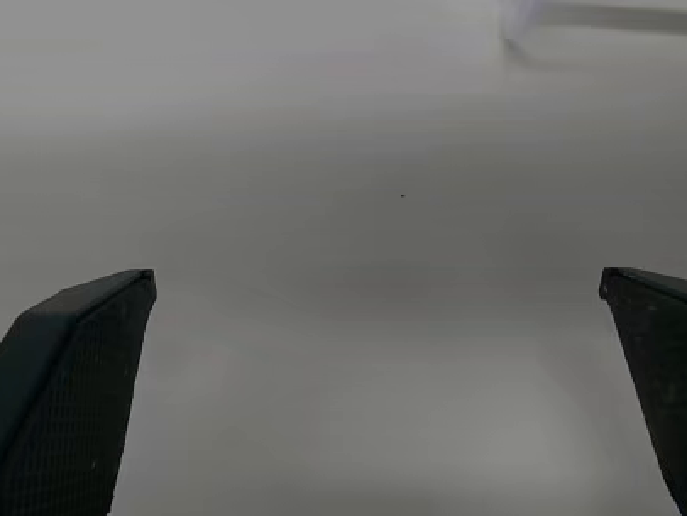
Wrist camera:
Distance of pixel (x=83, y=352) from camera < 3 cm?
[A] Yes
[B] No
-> [B] No
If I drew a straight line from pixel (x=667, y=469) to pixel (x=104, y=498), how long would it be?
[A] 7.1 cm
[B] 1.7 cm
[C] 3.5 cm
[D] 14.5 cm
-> [A] 7.1 cm
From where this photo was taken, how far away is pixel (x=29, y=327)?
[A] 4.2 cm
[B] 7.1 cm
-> [B] 7.1 cm
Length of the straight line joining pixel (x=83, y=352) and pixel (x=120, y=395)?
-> 1.5 cm
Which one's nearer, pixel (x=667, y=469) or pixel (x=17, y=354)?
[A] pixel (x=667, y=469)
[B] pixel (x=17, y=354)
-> [B] pixel (x=17, y=354)
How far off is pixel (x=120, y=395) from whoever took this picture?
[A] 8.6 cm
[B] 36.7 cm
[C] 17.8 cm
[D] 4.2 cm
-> [A] 8.6 cm
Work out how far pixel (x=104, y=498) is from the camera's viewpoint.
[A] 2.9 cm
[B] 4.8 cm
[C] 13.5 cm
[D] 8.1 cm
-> [D] 8.1 cm
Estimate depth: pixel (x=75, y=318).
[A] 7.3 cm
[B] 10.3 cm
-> [A] 7.3 cm
